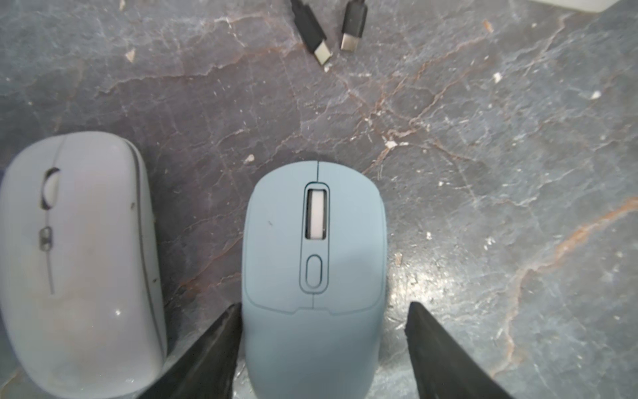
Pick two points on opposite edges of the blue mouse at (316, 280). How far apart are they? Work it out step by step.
Real size ≈ 5.4 cm
Edge pixels: (242, 280), (385, 280)
Size in the image = 385 - 242 = 143 px
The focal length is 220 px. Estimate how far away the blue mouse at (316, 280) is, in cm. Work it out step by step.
Distance from the camera = focal length * real size / size in the image = 220 * 5.4 / 143 = 8.3 cm
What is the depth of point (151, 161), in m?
0.109
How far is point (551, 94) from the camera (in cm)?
11.4
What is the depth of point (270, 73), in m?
0.110
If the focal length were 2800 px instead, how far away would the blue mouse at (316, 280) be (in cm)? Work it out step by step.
Distance from the camera = focal length * real size / size in the image = 2800 * 5.4 / 143 = 105.7 cm
